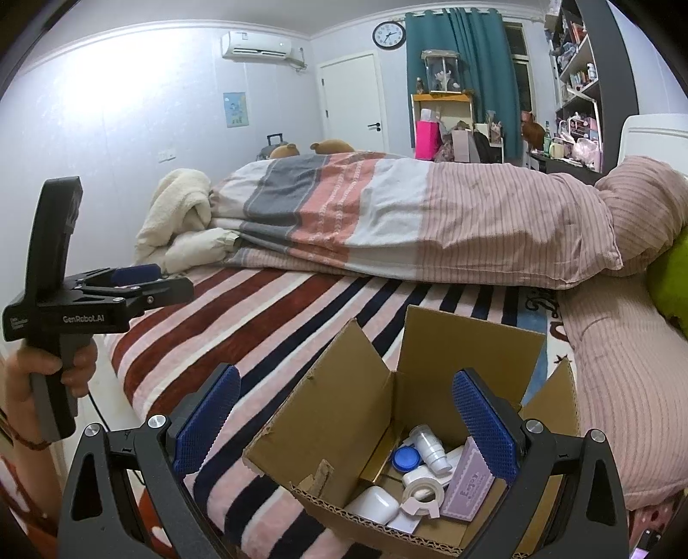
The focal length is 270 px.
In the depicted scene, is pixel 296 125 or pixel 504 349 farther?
pixel 296 125

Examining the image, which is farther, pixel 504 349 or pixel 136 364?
pixel 136 364

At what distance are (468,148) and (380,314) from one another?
7.526 ft

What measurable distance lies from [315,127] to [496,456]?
3.659 metres

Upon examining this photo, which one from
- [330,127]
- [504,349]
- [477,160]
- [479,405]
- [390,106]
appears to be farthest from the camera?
[330,127]

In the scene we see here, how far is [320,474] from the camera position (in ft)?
0.520

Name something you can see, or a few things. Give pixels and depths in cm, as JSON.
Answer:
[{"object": "open cardboard box", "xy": [326, 413], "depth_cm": 17.7}, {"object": "purple carton", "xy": [466, 486], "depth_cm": 17.8}, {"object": "blue cap", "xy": [406, 458], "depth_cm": 24.1}, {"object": "white plastic fitting", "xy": [430, 447], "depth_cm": 22.9}, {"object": "white case", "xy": [371, 503], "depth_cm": 19.2}]

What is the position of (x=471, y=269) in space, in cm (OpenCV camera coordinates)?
(24.5, -4.6, 46.6)

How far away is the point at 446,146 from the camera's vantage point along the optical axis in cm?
211.9

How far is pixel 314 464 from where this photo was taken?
0.156 meters

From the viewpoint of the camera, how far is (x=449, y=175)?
56.4cm

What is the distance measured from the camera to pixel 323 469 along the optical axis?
163 millimetres

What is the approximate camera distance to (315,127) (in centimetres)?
295.2

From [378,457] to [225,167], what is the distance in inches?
105.59

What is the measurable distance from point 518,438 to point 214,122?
2.821 metres

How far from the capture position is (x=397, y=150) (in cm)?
272.3

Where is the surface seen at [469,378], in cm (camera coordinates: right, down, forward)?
(5.0, 3.3, 9.2)

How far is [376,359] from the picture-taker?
0.234 m
